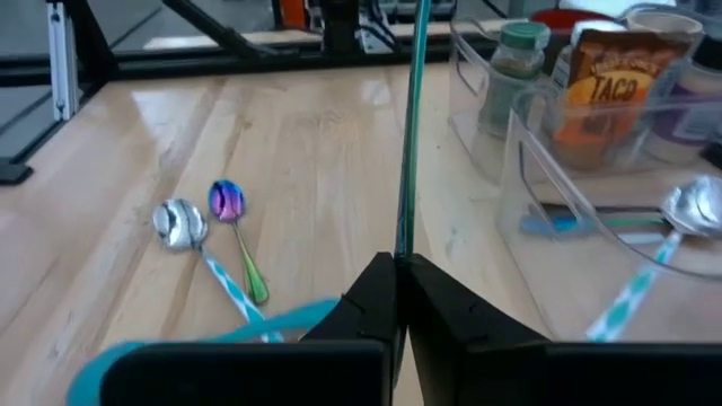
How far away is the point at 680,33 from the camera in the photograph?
29.3 centimetres

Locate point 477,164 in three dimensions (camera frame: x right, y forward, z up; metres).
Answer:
(0.115, 0.364, 0.041)

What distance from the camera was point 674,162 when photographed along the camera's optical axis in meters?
0.355

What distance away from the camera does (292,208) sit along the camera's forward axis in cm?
33.4

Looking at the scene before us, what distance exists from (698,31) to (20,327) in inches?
22.74

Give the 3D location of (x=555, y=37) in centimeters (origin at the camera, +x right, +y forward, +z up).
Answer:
(20.9, 39.1, 18.2)

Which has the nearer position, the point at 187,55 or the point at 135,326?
the point at 135,326

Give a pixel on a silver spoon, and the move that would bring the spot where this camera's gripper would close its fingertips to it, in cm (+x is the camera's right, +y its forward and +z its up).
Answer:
(178, 220), offset (-16.2, 18.8, 0.6)

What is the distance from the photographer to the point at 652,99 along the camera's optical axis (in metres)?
0.316

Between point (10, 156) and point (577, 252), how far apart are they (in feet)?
1.920

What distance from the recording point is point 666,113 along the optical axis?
0.323 meters

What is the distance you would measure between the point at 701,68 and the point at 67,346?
0.538 metres

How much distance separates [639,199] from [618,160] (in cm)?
4.2

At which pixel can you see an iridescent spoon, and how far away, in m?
(229, 203), 0.322 m

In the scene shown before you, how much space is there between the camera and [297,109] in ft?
1.536

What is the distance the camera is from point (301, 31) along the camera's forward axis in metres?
0.643

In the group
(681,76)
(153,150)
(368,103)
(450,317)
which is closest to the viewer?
(450,317)

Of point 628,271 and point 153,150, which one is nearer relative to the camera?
point 628,271

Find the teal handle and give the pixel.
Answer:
(402, 244)

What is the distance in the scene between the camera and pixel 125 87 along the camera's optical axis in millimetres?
534
